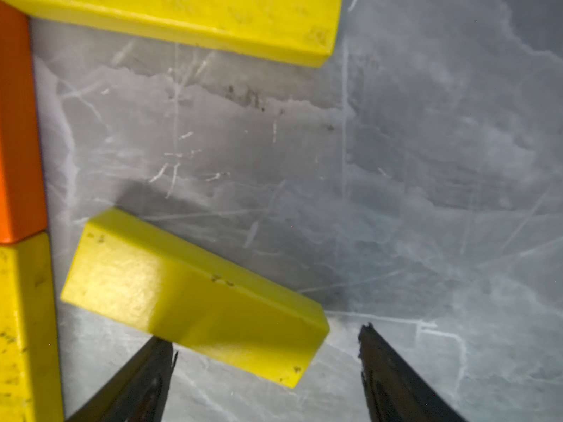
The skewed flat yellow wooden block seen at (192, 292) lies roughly 3.8 cm from the fingertips.
